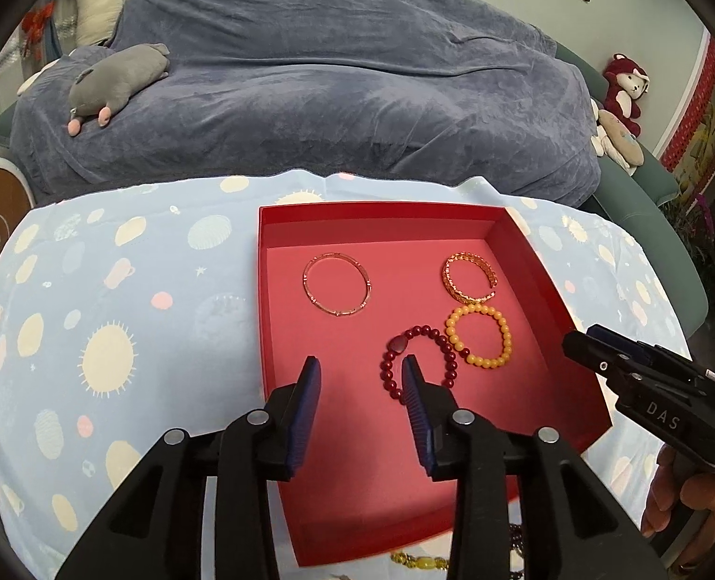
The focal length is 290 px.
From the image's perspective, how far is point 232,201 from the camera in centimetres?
28.2

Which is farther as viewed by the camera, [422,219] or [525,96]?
[525,96]

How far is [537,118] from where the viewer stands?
2.616ft

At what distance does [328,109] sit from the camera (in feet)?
2.043

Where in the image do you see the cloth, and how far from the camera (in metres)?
(125,335), 0.179 metres

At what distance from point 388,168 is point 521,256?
0.601 metres

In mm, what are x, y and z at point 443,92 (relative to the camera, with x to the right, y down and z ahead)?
(300, -694, 812)

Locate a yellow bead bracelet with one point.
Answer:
(506, 332)

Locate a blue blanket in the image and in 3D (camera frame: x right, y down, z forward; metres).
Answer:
(336, 86), at (-0.058, -0.556, 0.648)

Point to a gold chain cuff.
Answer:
[446, 278]

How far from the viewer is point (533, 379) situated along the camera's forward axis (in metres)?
0.215

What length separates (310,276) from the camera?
24.0 centimetres

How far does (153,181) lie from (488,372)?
2.890ft

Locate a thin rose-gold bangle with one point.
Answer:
[306,279]

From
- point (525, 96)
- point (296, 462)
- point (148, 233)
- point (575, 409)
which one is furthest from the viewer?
point (525, 96)

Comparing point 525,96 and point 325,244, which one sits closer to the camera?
point 325,244

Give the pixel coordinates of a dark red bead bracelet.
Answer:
[399, 344]

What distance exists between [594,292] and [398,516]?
36.7 centimetres

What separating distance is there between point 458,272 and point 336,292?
0.121 m

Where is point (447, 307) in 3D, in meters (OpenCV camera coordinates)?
(0.079, 0.015, 0.245)

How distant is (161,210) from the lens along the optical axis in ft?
0.851

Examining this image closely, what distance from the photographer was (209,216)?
264 mm

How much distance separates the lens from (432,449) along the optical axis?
0.226 ft
